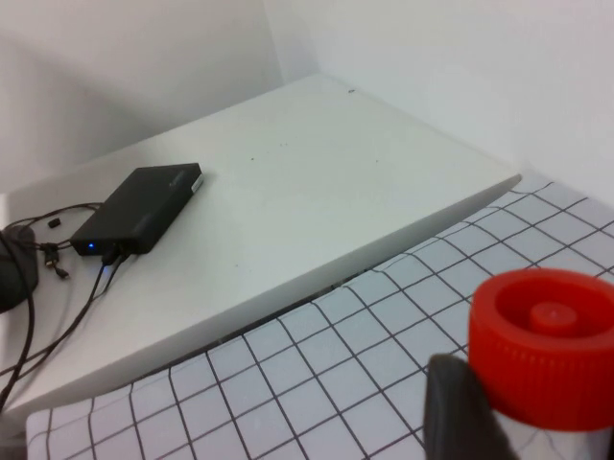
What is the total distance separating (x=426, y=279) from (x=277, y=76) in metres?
0.928

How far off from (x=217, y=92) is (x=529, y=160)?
84.7cm

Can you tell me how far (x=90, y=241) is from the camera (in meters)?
0.812

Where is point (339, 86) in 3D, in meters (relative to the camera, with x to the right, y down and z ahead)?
(0.076, -0.291, 1.116)

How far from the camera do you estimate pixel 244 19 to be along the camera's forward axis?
130.2cm

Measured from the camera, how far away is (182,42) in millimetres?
1276

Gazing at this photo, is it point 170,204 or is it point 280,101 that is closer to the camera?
point 170,204

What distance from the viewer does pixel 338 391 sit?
0.502 m

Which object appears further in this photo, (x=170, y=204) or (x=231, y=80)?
(x=231, y=80)

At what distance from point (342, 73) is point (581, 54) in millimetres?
584

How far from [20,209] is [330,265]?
2.139 ft

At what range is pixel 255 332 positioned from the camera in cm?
59.3

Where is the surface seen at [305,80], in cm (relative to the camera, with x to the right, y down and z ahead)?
(1.3, -32.5, 119.4)

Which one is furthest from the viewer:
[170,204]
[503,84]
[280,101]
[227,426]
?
[280,101]

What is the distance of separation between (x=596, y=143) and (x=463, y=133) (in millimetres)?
231

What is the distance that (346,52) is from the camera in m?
1.029

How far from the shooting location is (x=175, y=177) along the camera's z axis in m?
0.904

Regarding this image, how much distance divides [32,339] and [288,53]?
86.1 cm

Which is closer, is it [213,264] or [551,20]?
[551,20]

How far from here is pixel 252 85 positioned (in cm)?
138.5

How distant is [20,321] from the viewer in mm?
724

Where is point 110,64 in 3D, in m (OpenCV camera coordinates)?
(-0.401, -0.369, 1.244)

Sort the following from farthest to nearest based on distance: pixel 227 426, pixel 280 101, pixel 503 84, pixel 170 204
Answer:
pixel 280 101, pixel 170 204, pixel 503 84, pixel 227 426
